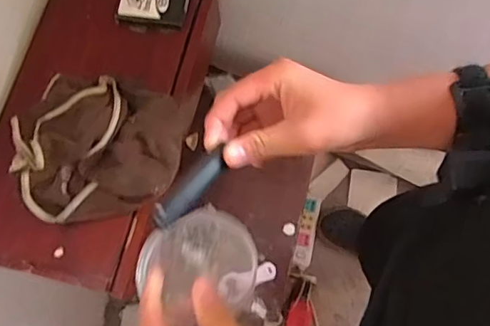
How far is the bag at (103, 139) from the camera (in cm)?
59.2
